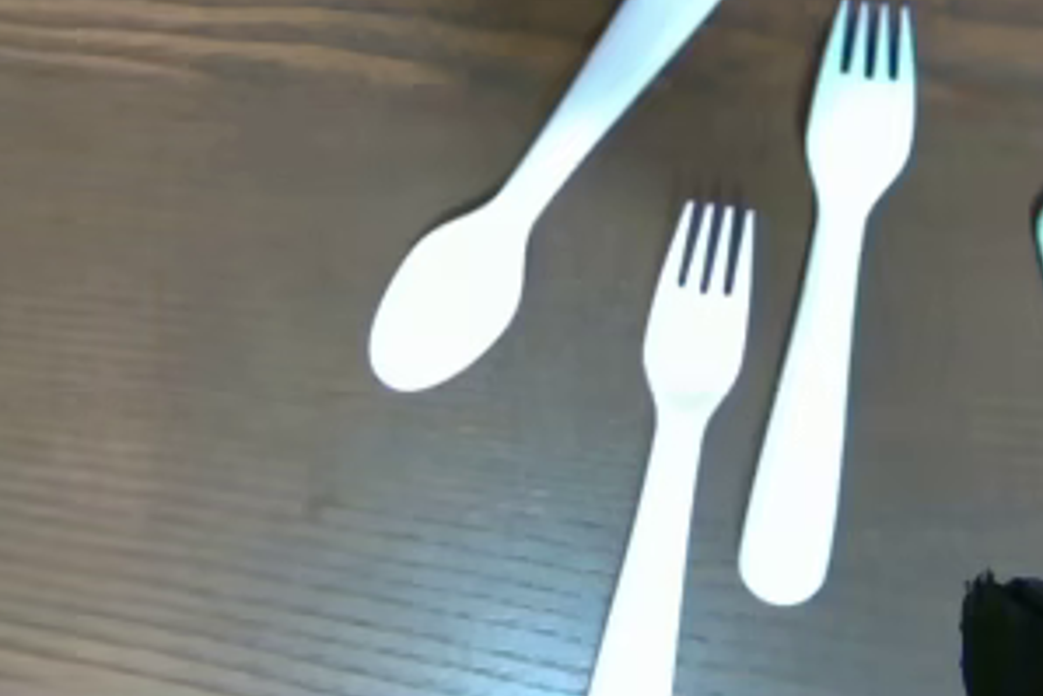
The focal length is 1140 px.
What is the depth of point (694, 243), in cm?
30.7
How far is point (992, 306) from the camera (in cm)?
29.3
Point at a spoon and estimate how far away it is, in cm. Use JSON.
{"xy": [456, 288], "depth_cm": 31.6}
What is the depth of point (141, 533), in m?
0.330
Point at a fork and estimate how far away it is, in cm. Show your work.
Position in the image: (869, 68)
Edges: (785, 601), (880, 4)
Size in pixels = sqrt((880 - 785)**2 + (601 - 4)**2) = 605 px
Physical size ~ 16.0 cm
Depth = focal length * physical size / size in pixels = 1140 * 16.0 / 605 = 30.1 cm
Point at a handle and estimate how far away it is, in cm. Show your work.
Position in the image: (799, 466)
Edges: (776, 604), (842, 210)
Size in pixels = sqrt((842 - 776)**2 + (604 - 210)**2) = 399 px
Physical size ~ 10.4 cm
Depth = focal length * physical size / size in pixels = 1140 * 10.4 / 399 = 29.7 cm
